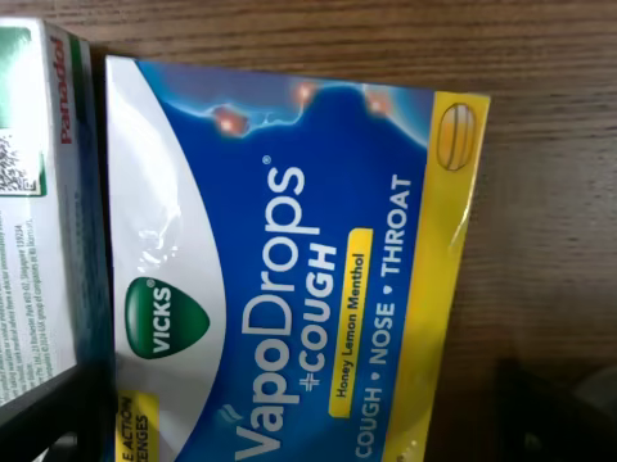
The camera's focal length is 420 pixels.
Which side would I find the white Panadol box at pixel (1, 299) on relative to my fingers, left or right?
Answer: left
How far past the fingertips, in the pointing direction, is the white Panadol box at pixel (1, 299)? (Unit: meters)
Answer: 0.007 m
